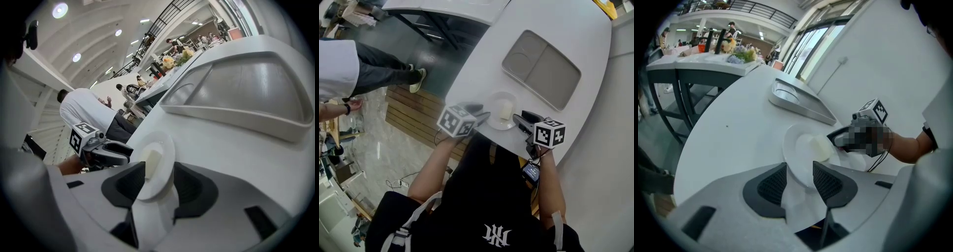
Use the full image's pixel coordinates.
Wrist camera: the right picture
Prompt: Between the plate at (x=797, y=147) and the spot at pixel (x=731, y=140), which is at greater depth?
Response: plate at (x=797, y=147)

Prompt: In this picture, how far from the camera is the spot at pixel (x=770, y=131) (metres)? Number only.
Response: 0.154

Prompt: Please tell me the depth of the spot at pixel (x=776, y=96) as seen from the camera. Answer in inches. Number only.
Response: 8.2

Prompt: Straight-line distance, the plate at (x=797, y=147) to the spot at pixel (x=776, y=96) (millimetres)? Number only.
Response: 158

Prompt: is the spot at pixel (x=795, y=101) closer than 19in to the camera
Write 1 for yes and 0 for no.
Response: 1

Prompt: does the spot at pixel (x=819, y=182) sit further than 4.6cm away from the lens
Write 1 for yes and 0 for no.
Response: 1

